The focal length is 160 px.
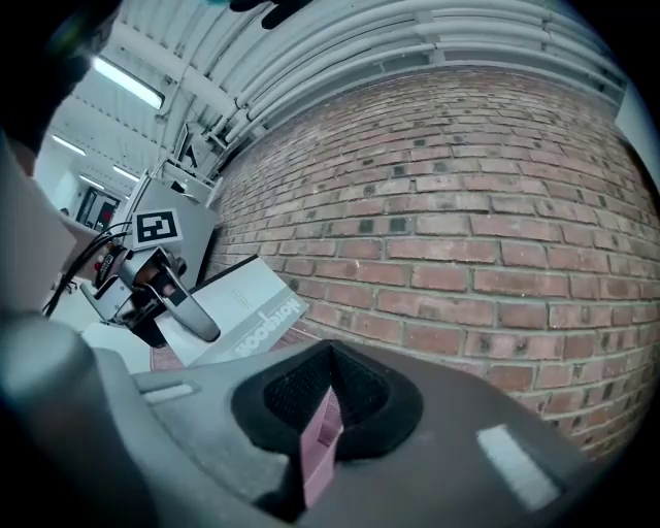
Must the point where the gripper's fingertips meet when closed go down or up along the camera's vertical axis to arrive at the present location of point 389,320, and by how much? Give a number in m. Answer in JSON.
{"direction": "down", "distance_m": 0.062}

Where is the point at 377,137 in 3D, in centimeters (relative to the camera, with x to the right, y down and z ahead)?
(17.3, -45.5, 45.9)

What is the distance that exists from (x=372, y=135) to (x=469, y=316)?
0.634 m

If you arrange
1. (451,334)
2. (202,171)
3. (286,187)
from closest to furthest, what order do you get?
(451,334)
(286,187)
(202,171)

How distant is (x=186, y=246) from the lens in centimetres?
72.6

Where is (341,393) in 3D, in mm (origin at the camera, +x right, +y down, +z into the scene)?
(8, 83, 83)

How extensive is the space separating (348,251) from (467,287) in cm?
27.6

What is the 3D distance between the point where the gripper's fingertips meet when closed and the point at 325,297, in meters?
0.284

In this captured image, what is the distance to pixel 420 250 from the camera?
303 millimetres

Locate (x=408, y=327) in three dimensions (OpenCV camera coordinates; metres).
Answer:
(0.155, 0.124, 0.274)

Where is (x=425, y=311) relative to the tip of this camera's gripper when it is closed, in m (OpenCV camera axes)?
(0.191, 0.040, 0.160)

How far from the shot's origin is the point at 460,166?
0.292 meters

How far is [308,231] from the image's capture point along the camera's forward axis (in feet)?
1.596

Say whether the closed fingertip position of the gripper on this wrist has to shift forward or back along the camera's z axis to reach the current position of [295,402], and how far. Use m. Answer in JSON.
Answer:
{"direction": "back", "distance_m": 0.044}

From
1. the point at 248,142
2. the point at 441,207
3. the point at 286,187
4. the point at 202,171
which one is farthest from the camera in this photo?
the point at 202,171

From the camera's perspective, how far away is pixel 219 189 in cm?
148.7

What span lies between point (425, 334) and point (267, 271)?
320 millimetres

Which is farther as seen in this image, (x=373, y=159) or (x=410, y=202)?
(x=373, y=159)

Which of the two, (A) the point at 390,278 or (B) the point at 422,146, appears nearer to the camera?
(A) the point at 390,278

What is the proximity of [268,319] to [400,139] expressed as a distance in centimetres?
61.9

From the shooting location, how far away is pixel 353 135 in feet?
1.737

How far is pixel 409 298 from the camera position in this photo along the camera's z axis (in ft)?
0.949

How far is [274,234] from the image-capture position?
0.581 meters

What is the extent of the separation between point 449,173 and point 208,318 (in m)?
0.559

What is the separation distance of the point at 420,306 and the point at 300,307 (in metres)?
0.228

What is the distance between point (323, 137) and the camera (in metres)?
0.638
